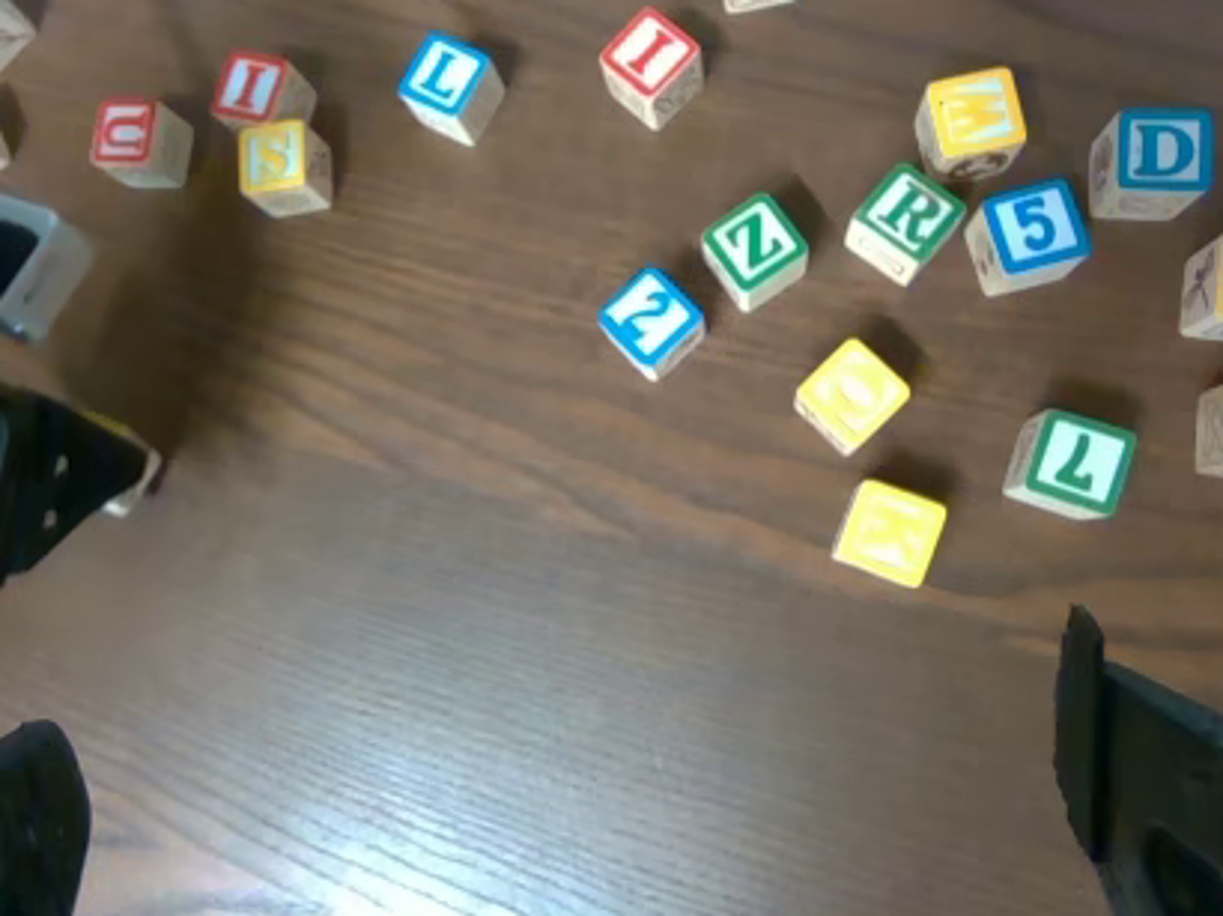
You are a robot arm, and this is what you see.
Prompt: the yellow cube seen at 851,395, width
I need it in meters. Reply in plain English.
Response: About 0.033 meters, judging by the image.

Prompt: How far away does the yellow cube seen at 851,395 sit from the point where this was shot? I need it in meters. Reply in plain English.
Response: Roughly 0.351 meters.

